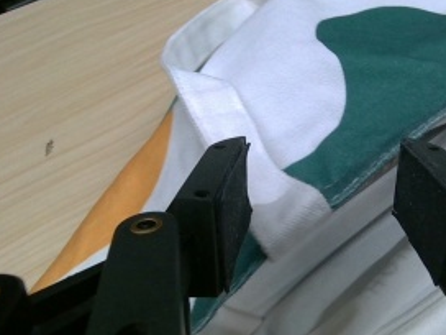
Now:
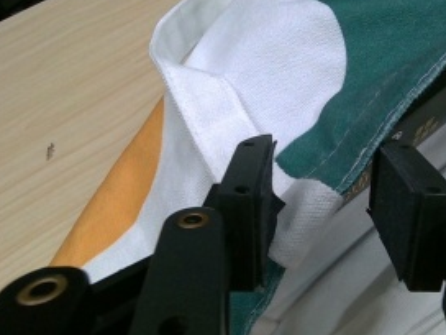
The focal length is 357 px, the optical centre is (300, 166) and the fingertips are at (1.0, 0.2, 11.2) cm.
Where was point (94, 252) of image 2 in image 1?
[95, 248]
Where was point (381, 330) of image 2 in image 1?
[355, 328]
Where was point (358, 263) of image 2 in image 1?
[338, 268]
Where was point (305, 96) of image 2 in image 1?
[307, 125]
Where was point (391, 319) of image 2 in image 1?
[365, 318]
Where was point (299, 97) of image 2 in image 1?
[300, 126]
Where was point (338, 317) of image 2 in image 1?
[318, 315]
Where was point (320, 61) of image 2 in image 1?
[323, 98]
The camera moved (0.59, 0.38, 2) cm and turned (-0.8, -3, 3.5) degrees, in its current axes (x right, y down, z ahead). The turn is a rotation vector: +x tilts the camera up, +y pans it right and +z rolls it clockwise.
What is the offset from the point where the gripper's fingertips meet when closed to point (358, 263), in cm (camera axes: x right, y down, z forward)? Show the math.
Same point in image 1: (338, 268)
Lens distortion: small
Without the rotation = (338, 268) rotated by (0.8, 3, -3.5) degrees = (363, 260)
Shift in x = 363 - 358 = 5 px, too small to triangulate
Depth: about 17.0 cm
Right of the camera = (x - centre x) * depth / focal length = (358 - 300) * 17.0 / 357 = 2.8 cm
Down from the camera = (y - centre y) * depth / focal length = (263 - 166) * 17.0 / 357 = 4.6 cm
Offset = (right, down, depth) - fingertips = (2.8, 4.6, 17.0) - (1.0, 0.2, 11.2) = (1.8, 4.4, 5.8) cm
Between the fingers? no
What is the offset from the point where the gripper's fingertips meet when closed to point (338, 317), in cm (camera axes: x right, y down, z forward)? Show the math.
Same point in image 1: (318, 315)
Lens distortion: small
Without the rotation = (318, 315) rotated by (0.8, 3, -3.5) degrees = (346, 308)
Shift in y = 308 - 317 = -9 px, too small to triangulate
Depth: about 15.5 cm
Right of the camera = (x - centre x) * depth / focal length = (338 - 300) * 15.5 / 357 = 1.6 cm
Down from the camera = (y - centre y) * depth / focal length = (317 - 166) * 15.5 / 357 = 6.6 cm
Offset = (right, down, depth) - fingertips = (1.6, 6.6, 15.5) - (1.0, 0.2, 11.2) = (0.6, 6.4, 4.3) cm
Between the fingers? no
